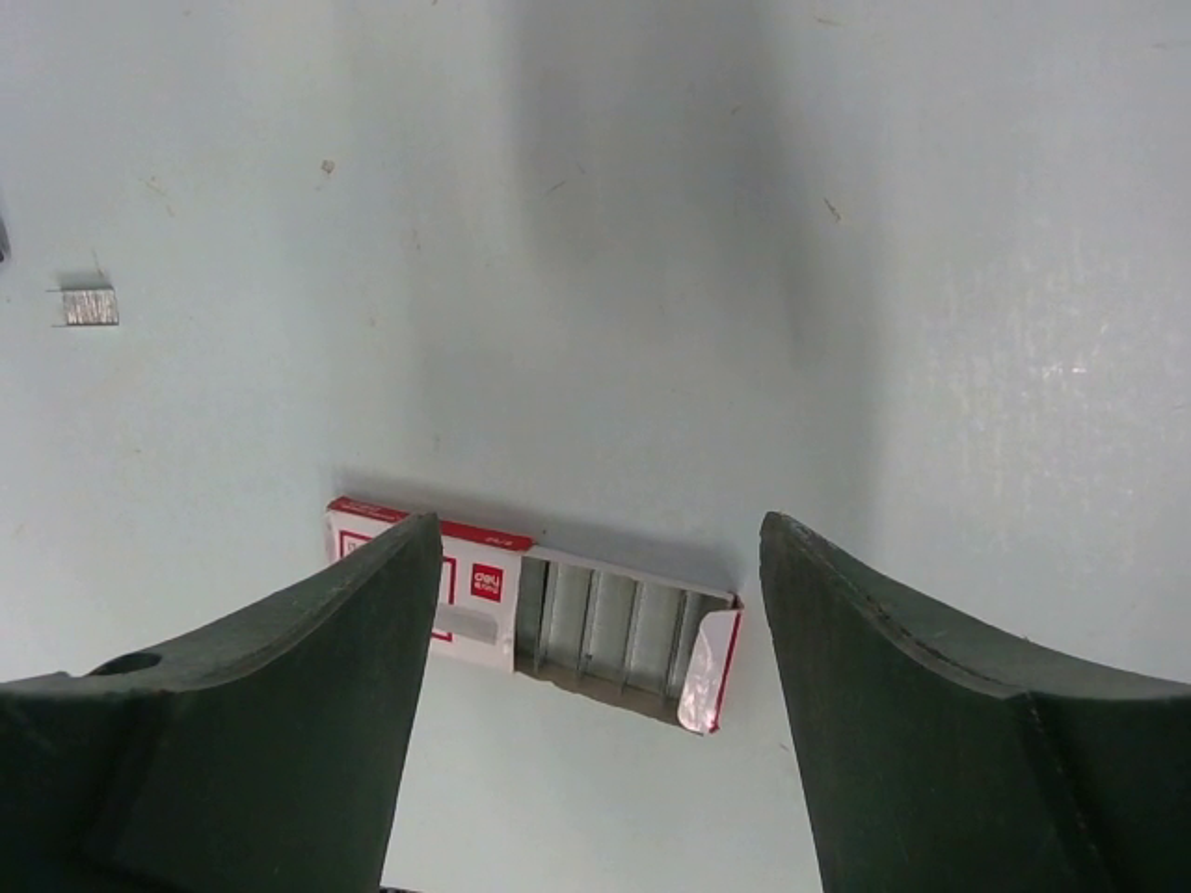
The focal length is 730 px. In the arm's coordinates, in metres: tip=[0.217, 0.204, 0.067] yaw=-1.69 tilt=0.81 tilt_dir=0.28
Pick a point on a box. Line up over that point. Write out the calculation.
Box: at (635, 640)
Going straight down, the gripper lands at: (670, 486)
Offset right in the image ≈ -0.009 m
Offset up in the image ≈ -0.043 m
Image right, in the arm's axes = (cos(yaw), sin(yaw)) = (cos(-1.69), sin(-1.69)) = (-0.119, -0.993)
Image up, in the arm's axes = (-sin(yaw), cos(yaw)) = (0.993, -0.119)
Move = offset right × image right + offset up × image up = -0.009 × (-0.119, -0.993) + (-0.043) × (0.993, -0.119) = (-0.042, 0.014) m
Target = tip + move = (0.217, 0.204) + (-0.042, 0.014) = (0.175, 0.218) m
Length of the move = √((-0.042)² + 0.014²) = 0.044 m
Already lined up (within 0.02 m)? 0.044 ≥ 0.02, so no
